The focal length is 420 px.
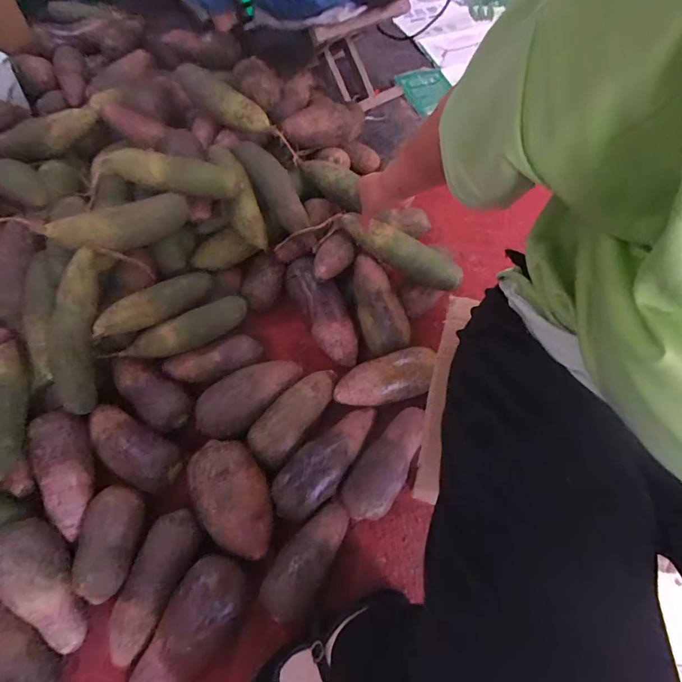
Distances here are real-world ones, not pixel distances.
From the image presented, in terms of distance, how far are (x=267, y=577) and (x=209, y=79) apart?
769 mm

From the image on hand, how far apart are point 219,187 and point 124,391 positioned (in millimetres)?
332

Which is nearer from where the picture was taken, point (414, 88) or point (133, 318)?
point (133, 318)

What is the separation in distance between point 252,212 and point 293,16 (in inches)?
18.71

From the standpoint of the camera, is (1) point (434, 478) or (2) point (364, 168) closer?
(1) point (434, 478)

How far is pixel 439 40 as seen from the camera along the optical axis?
1.19m

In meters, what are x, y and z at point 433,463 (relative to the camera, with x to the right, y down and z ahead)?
(0.095, 0.125, 0.426)

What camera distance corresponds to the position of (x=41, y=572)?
0.49 meters

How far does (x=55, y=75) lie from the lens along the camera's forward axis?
3.078 feet

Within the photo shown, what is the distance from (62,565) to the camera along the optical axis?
507 mm

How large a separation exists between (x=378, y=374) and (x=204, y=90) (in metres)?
0.56

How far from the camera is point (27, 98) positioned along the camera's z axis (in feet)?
3.03

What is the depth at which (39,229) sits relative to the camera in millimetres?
567

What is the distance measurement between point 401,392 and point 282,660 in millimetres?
368

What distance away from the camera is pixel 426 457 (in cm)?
43.0

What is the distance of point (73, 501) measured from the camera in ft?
1.80

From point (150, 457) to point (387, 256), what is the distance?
0.46 meters

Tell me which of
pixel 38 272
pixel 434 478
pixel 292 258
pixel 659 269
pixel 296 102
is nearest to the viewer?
pixel 659 269

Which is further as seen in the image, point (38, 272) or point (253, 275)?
point (253, 275)

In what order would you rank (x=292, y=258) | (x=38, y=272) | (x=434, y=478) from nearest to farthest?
(x=434, y=478) → (x=38, y=272) → (x=292, y=258)

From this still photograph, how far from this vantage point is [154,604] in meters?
0.49

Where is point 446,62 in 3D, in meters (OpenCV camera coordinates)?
(0.303, -0.798, 1.198)

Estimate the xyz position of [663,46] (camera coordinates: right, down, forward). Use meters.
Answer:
(0.100, -0.092, 0.130)
